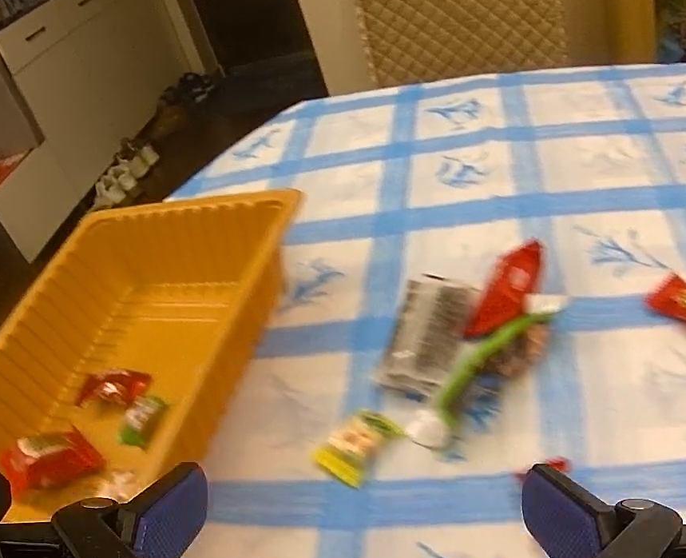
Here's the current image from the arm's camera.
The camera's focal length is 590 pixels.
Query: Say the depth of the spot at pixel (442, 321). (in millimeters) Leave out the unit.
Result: 348
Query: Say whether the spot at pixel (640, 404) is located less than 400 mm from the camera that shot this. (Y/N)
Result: Y
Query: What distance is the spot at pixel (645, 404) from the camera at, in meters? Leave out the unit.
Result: 0.288
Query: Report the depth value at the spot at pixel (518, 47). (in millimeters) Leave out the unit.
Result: 1145
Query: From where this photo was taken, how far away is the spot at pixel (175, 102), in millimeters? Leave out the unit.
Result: 2875
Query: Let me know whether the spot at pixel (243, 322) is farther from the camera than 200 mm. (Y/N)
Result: Y
